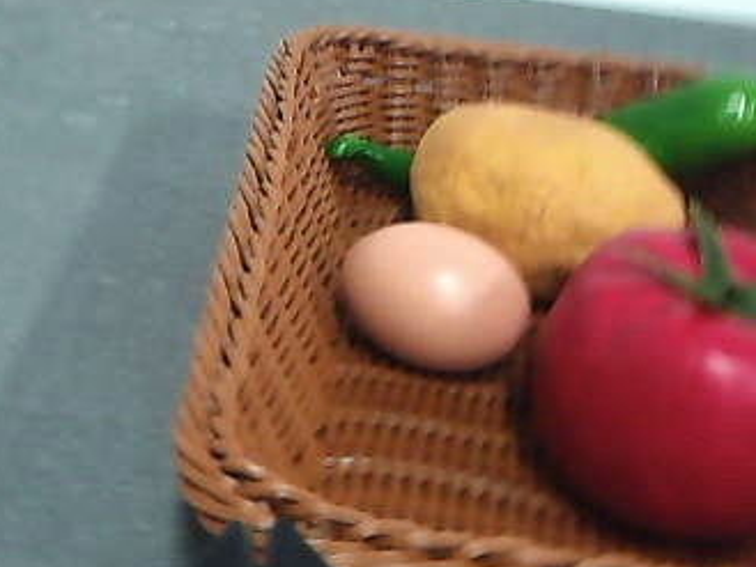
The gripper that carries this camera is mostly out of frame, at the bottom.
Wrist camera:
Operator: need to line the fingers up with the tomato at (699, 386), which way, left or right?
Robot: right
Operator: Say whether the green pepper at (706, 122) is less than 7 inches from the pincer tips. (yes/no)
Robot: no
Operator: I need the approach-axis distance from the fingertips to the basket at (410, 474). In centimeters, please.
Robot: ~15.1 centimeters
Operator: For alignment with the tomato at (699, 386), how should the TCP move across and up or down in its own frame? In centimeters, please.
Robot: 10.0 centimeters right, then 3.2 centimeters down
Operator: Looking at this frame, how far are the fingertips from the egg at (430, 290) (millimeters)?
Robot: ~195 millimeters
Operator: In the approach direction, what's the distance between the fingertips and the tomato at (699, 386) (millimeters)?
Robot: ~114 millimeters
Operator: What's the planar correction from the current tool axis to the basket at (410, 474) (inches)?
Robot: 1.6 inches right, then 3.0 inches down
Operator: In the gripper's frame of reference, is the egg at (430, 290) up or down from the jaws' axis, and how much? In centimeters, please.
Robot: 3.4 centimeters down
